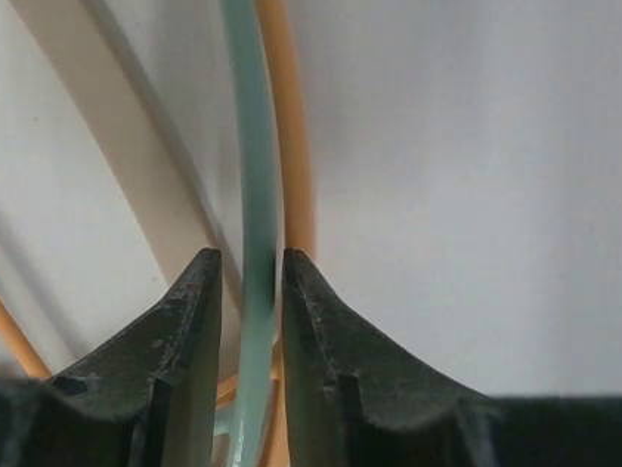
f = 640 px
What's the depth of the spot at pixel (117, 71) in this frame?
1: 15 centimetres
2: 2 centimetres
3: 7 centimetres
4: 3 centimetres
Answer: 1
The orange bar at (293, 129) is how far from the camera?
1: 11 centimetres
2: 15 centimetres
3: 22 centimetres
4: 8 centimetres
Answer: 2
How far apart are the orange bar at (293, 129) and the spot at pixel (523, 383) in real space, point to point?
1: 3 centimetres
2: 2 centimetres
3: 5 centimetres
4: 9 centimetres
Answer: 4
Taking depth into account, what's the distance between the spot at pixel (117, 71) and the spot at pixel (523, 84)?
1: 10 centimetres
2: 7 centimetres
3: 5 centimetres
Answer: 1
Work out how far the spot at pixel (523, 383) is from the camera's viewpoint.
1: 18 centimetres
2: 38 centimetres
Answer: 1
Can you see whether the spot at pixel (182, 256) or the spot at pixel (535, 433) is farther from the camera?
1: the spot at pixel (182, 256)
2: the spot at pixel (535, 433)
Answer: 1
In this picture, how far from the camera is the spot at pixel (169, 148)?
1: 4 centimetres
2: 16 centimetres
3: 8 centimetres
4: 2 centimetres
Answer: 2
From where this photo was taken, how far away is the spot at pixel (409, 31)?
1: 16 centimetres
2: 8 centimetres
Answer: 1
